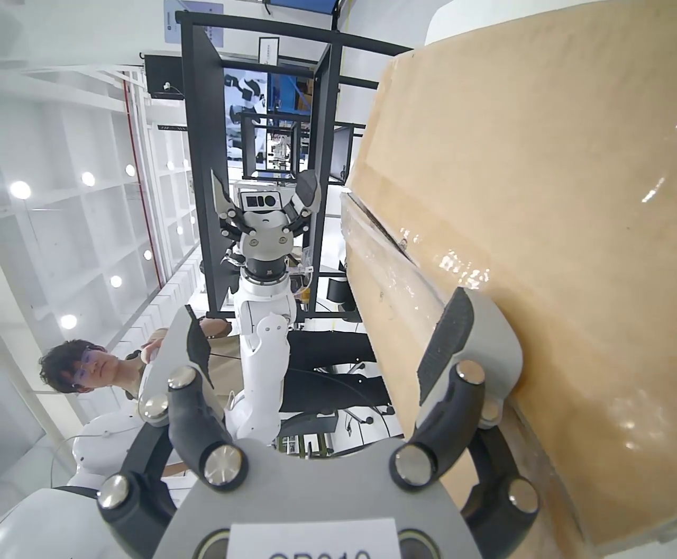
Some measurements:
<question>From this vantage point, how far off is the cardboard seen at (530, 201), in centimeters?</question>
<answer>Maybe 9.4 centimeters.</answer>
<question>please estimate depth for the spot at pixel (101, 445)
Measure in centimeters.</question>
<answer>Looks like 40.9 centimeters.</answer>
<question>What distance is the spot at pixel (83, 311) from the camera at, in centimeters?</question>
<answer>About 365.7 centimeters.</answer>
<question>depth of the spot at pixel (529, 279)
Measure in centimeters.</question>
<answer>It's roughly 9.3 centimeters from the lens.</answer>
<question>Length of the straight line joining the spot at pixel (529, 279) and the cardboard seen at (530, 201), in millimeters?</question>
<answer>About 30 millimeters apart.</answer>
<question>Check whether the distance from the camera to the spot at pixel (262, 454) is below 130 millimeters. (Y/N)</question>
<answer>Y</answer>
